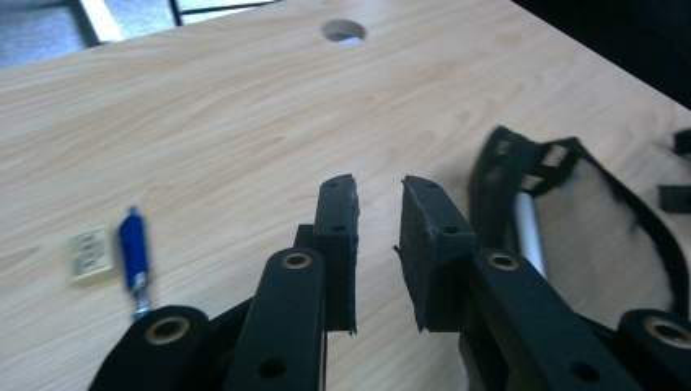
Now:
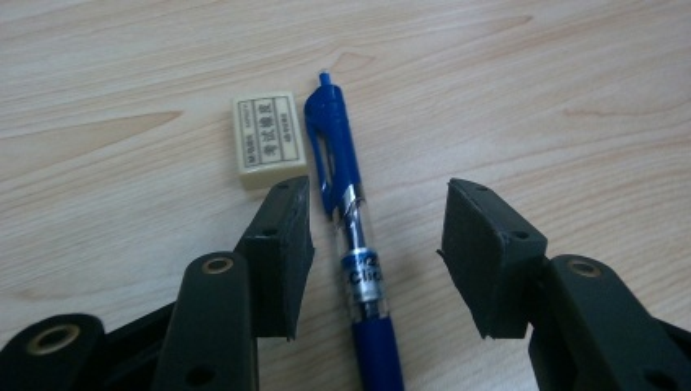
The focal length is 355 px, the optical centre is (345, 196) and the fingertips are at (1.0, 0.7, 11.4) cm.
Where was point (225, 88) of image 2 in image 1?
[71, 226]
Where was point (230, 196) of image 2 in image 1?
[70, 294]
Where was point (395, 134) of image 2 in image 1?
[180, 234]
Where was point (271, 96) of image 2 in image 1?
[94, 230]
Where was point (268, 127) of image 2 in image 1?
[88, 250]
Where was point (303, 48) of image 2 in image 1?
[125, 188]
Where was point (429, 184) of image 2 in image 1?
[198, 262]
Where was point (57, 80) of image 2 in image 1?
out of view
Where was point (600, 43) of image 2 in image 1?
[324, 147]
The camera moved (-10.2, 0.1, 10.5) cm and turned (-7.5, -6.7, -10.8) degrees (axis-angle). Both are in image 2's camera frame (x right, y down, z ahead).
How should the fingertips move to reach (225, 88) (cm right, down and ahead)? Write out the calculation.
Same point in image 1: (71, 226)
Lens distortion: too large to triangulate
Depth ~ 14.2 cm
Right of the camera = (x - centre x) * depth / focal length = (225 - 345) * 14.2 / 355 = -4.8 cm
Down from the camera = (y - centre y) * depth / focal length = (88 - 196) * 14.2 / 355 = -4.3 cm
Offset = (right, down, depth) - fingertips = (-4.8, -4.3, 14.2) - (1.0, 0.7, 11.4) = (-5.8, -5.0, 2.8) cm
If I closed now, would that point be between the fingertips? no
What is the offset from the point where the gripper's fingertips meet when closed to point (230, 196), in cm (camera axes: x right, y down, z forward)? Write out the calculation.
Same point in image 1: (70, 294)
Lens distortion: small
Without the rotation = (70, 294) rotated by (7.5, 6.7, 10.8) degrees = (127, 196)
Shift in x = 127 - 230 = -103 px
Pixels from centre = 127 - 345 = -218 px
Depth = (focal length * move right - pixels from centre * move ahead) / shift = (355 * (-10.2) - (-218) * 10.5) / (-103) = (-3621 - (-2289)) / (-103) = -1332 / (-103) = 12.9 cm
Right of the camera = (x - centre x) * depth / focal length = (230 - 345) * 12.9 / 355 = -4.2 cm
Down from the camera = (y - centre y) * depth / focal length = (196 - 196) * 12.9 / 355 = 0.0 cm
Offset = (right, down, depth) - fingertips = (-4.2, 0.0, 12.9) - (1.0, 0.7, 11.4) = (-5.2, -0.7, 1.5) cm
If I closed now, would that point be between the fingertips? no
